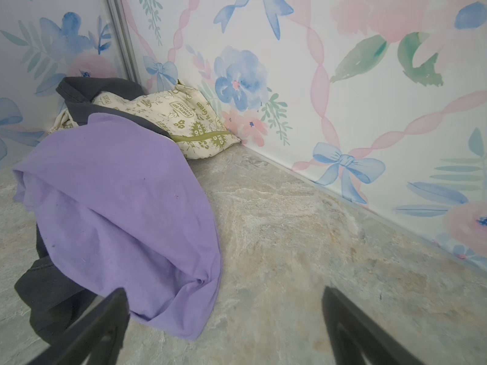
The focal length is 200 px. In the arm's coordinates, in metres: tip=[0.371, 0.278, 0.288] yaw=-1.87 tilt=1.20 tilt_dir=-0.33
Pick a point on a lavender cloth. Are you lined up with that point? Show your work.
Lavender cloth: pixel (110, 189)
Spot straight below the gripper: (211, 351)
Error right in the image ≈ -0.151 m
Error up in the image ≈ 0.162 m
Image right, in the arm's axes = (cos(yaw), sin(yaw)) = (cos(-1.87), sin(-1.87)) = (-0.295, -0.956)
Image up, in the arm's axes = (-sin(yaw), cos(yaw)) = (0.956, -0.295)
Move = error right × image right + error up × image up = -0.151 × (-0.295, -0.956) + 0.162 × (0.956, -0.295) = (0.199, 0.097) m
Target = tip + move = (0.371, 0.278) + (0.199, 0.097) = (0.570, 0.375) m
Distance to move = √(0.199² + 0.097²) = 0.221 m
Lined up (within 0.02 m)? 0.221 ≥ 0.02, so no
